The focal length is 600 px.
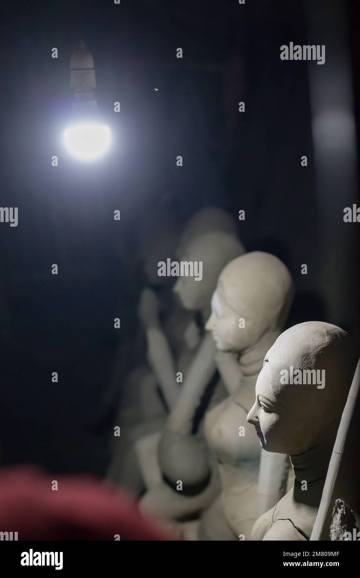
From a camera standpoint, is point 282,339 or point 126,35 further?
point 126,35

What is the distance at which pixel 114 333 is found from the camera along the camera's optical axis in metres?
2.54

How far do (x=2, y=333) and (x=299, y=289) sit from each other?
1265 mm

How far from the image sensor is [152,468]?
249 cm

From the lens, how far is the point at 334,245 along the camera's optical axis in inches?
100

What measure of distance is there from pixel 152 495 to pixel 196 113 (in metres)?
1.60

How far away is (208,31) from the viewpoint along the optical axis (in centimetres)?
257

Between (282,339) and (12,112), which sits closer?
(282,339)

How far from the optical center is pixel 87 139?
8.43 ft

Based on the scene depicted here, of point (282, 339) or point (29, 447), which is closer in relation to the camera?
point (282, 339)

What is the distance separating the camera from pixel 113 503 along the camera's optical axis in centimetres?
251

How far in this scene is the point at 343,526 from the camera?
205 centimetres

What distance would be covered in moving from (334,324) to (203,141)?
94 cm

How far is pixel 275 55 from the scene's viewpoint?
2.55 metres

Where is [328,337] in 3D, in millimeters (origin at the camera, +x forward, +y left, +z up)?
(1966, -482, -158)

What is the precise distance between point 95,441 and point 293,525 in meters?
0.89

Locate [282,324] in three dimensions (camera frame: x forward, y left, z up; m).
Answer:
(2.44, -0.41, -0.14)

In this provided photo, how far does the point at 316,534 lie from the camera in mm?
2033

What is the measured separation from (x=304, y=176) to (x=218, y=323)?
717 mm

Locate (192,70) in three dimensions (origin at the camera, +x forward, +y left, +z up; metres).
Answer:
(2.56, -0.05, 0.92)

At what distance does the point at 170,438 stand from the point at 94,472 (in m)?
0.35
